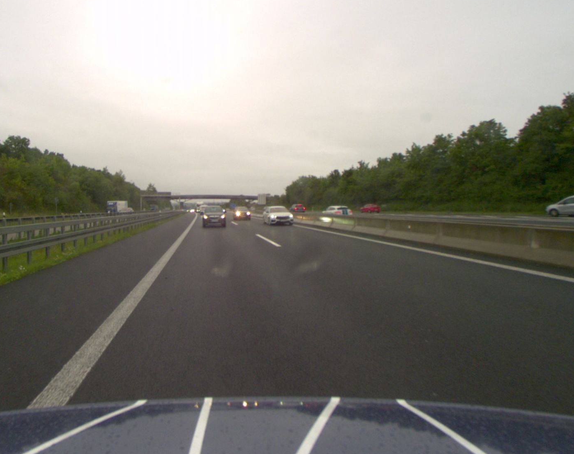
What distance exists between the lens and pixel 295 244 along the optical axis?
51.3 ft

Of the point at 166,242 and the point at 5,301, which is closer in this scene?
the point at 5,301

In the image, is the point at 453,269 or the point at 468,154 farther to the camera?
the point at 468,154

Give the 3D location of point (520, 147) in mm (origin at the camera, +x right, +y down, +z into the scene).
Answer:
(27204, -9808, 52438)

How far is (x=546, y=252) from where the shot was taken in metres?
9.92

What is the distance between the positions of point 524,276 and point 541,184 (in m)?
44.5

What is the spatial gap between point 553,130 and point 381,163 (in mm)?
34992

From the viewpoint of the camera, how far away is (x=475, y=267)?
10.4 m

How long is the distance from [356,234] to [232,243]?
6761 mm

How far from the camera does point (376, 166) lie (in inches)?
3311

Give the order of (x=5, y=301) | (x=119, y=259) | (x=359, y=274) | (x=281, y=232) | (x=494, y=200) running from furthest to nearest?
(x=494, y=200), (x=281, y=232), (x=119, y=259), (x=359, y=274), (x=5, y=301)

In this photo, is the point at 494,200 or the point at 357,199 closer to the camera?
the point at 494,200

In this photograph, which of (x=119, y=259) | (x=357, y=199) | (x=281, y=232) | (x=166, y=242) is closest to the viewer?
(x=119, y=259)

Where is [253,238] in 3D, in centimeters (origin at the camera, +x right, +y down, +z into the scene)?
(-180, 57, 1839)

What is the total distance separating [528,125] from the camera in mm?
51423

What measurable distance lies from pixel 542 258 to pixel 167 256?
9.94 m

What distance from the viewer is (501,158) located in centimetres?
5575

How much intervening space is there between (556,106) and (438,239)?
155 feet

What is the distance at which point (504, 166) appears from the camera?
55426mm

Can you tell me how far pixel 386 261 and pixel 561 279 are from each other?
353cm

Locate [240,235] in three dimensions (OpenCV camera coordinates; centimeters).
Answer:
(-273, 45, 2043)

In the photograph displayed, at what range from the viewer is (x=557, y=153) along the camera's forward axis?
51300 millimetres

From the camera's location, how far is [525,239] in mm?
10454
